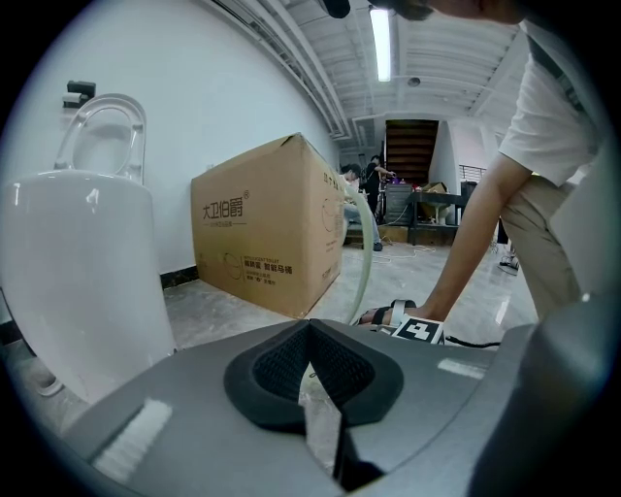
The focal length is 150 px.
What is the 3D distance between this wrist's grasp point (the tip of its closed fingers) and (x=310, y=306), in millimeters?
483

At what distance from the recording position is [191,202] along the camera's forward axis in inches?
29.19

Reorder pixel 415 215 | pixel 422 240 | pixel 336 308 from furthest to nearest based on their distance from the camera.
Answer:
pixel 422 240 → pixel 415 215 → pixel 336 308

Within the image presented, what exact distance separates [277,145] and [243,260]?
46.4 cm

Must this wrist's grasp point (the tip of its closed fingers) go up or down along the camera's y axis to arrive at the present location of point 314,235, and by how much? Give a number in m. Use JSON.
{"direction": "up", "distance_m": 0.095}

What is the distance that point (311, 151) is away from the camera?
44.6cm

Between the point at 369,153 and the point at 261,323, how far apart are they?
507.6cm

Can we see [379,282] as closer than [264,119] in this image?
Yes

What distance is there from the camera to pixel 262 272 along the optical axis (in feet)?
1.796

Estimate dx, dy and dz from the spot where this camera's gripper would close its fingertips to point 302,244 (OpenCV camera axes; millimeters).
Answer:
(-32, -63, 360)

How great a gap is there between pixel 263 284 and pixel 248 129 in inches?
54.27

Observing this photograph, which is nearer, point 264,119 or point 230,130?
point 230,130

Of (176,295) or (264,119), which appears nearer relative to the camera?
(176,295)

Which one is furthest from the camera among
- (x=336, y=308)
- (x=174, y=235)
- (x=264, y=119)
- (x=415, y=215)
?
(x=415, y=215)

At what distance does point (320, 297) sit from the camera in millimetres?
668

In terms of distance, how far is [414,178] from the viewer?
11.514 ft

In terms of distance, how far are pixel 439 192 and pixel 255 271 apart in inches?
114.74

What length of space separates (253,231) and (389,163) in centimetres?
442.8

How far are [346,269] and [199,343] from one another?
3.171 ft

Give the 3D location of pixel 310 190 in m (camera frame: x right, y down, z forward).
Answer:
(0.001, -0.183, 0.456)

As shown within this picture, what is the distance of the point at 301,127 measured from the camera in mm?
1882

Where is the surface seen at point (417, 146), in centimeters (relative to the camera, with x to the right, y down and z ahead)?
(267.4, -251.1, 271.0)

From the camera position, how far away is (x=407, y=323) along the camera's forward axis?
196 millimetres

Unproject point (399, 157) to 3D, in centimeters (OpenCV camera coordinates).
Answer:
(238.8, -239.3, 319.9)

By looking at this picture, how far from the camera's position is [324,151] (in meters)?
2.826

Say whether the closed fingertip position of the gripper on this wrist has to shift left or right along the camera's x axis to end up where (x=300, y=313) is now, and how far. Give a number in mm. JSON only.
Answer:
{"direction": "left", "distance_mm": 43}

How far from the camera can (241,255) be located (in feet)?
1.918
